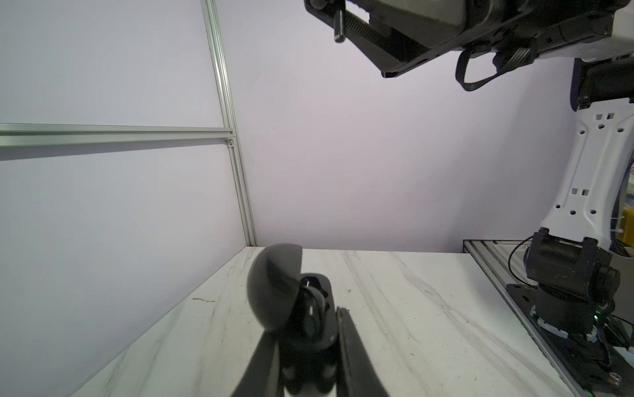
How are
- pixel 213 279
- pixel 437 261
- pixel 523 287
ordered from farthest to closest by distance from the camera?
pixel 213 279 > pixel 437 261 > pixel 523 287

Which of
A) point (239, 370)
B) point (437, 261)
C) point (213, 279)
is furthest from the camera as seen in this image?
point (213, 279)

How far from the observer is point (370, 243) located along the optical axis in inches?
30.16

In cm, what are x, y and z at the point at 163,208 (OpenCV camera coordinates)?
(-36.5, 3.0, 54.9)

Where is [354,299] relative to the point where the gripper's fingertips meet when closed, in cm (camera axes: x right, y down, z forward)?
(9.3, 16.4, 39.7)

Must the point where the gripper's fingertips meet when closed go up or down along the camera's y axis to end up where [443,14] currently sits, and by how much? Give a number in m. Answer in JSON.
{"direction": "up", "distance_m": 0.141}

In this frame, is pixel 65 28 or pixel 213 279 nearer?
pixel 65 28

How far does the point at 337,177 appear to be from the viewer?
739 millimetres

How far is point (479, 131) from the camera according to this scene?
1.972 feet

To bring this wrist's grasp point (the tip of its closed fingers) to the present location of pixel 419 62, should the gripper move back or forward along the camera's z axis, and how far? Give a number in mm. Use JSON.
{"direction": "forward", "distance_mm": 60}

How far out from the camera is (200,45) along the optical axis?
67.9 centimetres

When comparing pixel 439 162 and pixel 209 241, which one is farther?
pixel 209 241

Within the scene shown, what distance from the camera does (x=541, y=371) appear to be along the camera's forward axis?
0.310m

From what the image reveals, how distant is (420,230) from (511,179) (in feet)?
0.874

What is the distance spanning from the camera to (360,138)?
2.259ft

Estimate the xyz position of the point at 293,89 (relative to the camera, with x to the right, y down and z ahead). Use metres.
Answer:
(-0.058, -0.313, 0.707)

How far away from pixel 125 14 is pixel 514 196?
1038mm

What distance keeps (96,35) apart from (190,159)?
0.289 m

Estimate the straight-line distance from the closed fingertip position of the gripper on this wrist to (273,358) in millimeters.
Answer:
34

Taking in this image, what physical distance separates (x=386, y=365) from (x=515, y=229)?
22.55 inches

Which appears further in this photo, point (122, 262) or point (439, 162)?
point (439, 162)

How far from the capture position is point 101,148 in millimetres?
428

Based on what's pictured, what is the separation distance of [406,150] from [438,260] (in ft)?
0.985

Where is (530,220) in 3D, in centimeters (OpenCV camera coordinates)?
(61.1, 6.4, 62.1)

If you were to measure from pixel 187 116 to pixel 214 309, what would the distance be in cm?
48.1

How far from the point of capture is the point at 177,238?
0.584 metres

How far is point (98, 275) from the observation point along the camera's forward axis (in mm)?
420
